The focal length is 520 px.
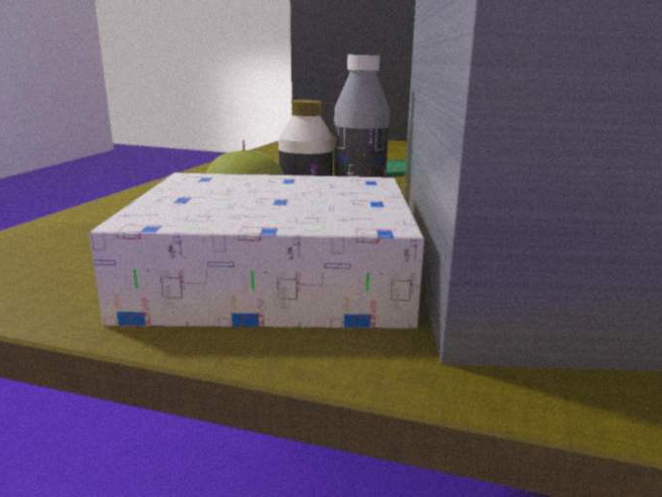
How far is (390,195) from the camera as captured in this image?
39.6 cm

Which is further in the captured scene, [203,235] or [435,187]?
[435,187]

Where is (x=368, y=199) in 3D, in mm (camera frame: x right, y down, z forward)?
(28, -36, 383)

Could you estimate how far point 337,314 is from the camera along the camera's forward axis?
0.320m

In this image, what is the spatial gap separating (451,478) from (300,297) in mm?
1126

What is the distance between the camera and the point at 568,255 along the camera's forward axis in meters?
0.261

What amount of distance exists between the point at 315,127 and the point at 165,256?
25.2 centimetres

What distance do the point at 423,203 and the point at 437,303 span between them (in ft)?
0.354

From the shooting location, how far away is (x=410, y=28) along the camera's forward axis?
1.015 m

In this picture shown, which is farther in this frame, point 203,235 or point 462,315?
point 203,235

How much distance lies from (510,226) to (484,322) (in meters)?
0.055

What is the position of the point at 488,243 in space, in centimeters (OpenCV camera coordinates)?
(7.9, -0.3, 26.1)

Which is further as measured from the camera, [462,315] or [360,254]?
[360,254]

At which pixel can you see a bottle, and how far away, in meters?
(362, 122), 0.490 meters

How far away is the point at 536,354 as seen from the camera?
281mm

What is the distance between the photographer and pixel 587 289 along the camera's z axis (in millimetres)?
266

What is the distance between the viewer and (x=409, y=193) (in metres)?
0.501

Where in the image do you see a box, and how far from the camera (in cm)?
(261, 253), 30.7 cm

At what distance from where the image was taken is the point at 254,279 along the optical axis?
12.32 inches
